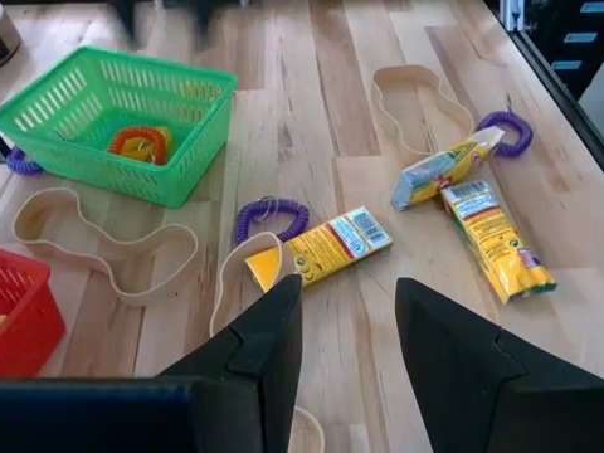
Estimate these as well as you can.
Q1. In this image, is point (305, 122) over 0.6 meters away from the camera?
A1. No

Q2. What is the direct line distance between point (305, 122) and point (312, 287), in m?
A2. Estimated: 0.172 meters.

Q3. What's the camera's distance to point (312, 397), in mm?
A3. I'd estimate 231 millimeters.

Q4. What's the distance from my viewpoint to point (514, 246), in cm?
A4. I'd estimate 26.0 centimeters.

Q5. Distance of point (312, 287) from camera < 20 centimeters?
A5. No

